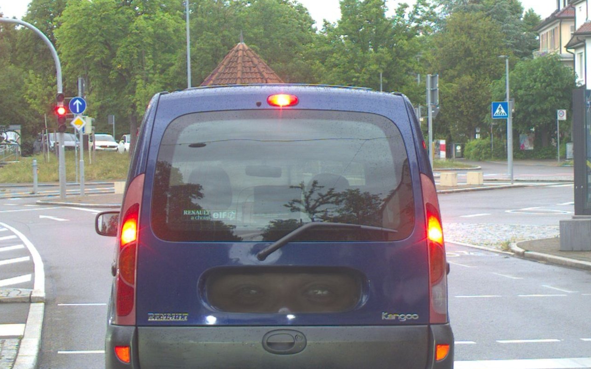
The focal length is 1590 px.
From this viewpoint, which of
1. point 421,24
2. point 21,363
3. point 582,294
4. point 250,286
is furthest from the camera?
point 421,24

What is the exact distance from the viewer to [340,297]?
704cm

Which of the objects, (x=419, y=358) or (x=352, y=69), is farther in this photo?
(x=352, y=69)

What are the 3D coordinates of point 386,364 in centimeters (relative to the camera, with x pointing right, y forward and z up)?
(40, 701, -79)

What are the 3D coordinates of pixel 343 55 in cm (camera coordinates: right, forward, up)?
(235, 7850, 634)

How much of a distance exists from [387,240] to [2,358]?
193 inches

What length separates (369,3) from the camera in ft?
254

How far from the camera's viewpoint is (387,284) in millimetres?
7070

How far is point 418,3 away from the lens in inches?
3055

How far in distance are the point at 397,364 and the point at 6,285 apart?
12.8m

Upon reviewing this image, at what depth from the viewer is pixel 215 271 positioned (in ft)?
23.0

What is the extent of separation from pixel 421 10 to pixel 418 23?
1.35 m

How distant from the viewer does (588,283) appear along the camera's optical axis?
61.4 feet

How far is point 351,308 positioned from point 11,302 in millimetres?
9537

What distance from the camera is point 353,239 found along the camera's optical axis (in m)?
7.07

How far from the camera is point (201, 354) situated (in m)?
6.91

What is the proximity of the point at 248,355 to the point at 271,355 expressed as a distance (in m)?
0.10

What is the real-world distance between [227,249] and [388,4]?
7346cm

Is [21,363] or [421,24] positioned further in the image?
[421,24]

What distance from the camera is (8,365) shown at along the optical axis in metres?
10.7

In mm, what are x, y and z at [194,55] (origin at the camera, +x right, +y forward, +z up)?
(-5083, 79818, 6449)

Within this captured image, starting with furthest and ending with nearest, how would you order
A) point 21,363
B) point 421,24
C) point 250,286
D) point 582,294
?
point 421,24 → point 582,294 → point 21,363 → point 250,286
